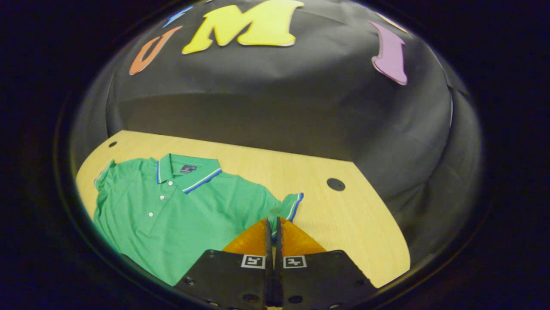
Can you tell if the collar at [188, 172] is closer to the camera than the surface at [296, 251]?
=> No
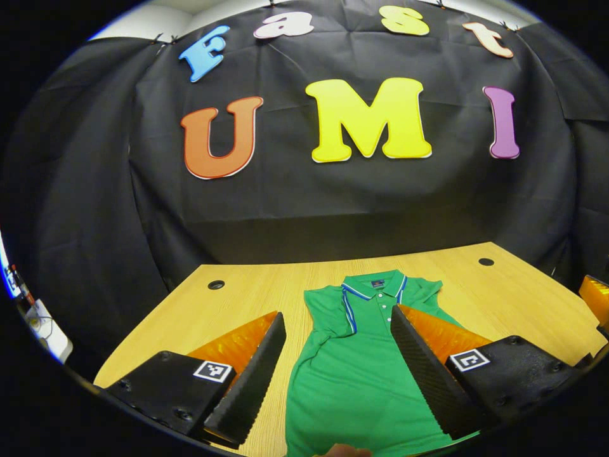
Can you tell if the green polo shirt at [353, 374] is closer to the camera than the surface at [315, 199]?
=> Yes
